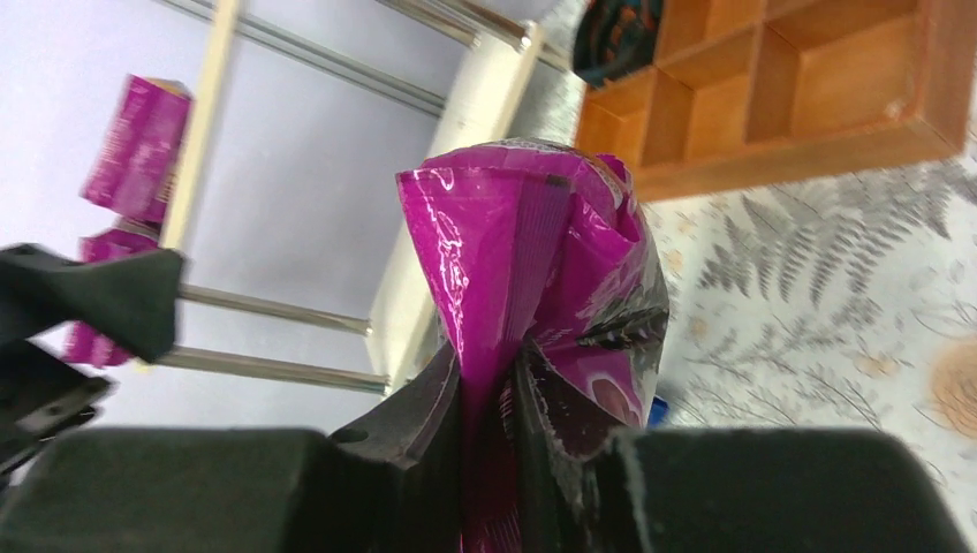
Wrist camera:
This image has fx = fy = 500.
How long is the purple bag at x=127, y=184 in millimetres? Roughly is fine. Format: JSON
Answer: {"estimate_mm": 135}
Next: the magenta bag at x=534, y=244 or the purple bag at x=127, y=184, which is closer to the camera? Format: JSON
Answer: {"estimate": "magenta bag"}
